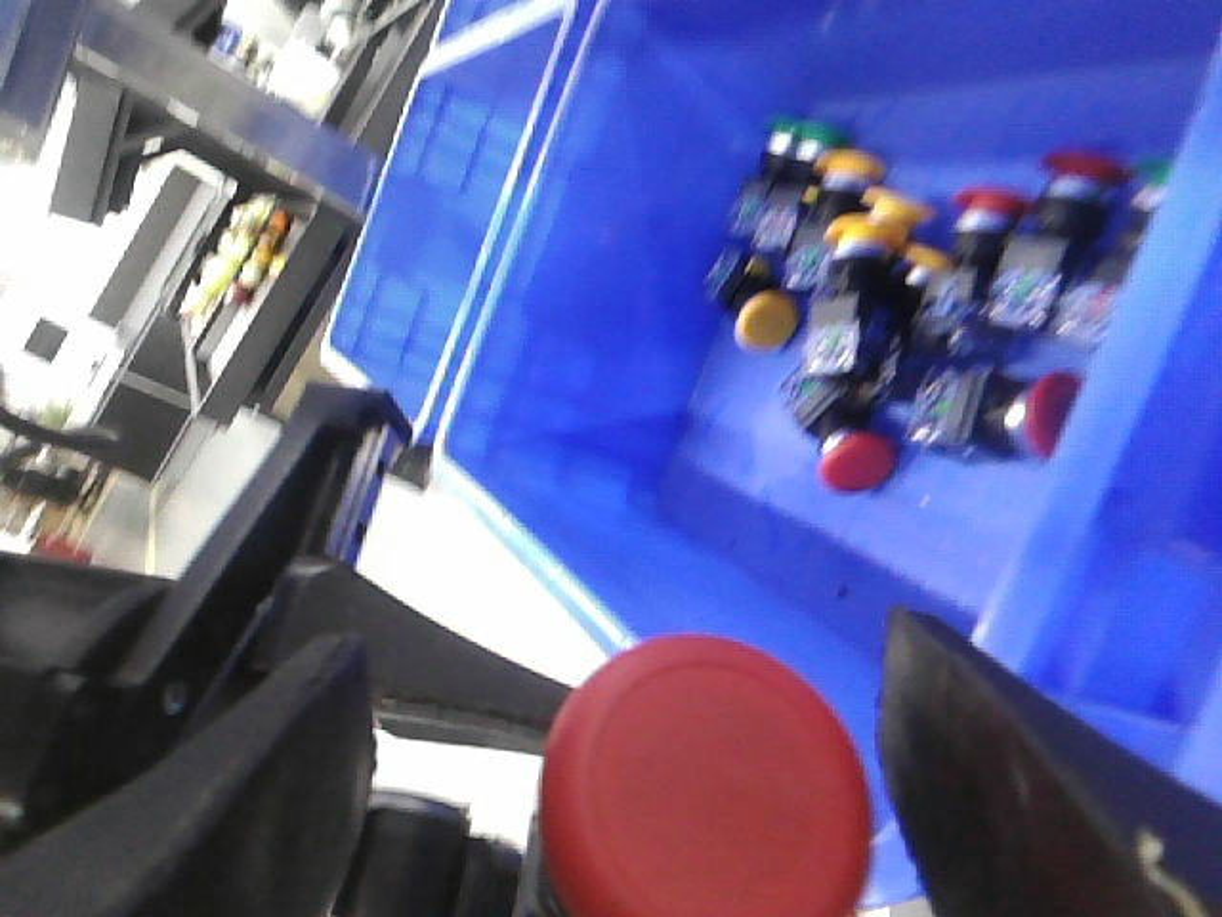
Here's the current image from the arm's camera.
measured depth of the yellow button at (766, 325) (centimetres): 56.4
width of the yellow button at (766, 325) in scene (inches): 1.5
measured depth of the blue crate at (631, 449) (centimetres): 63.4
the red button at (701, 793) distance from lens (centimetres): 10.2
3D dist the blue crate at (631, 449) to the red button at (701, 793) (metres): 0.533
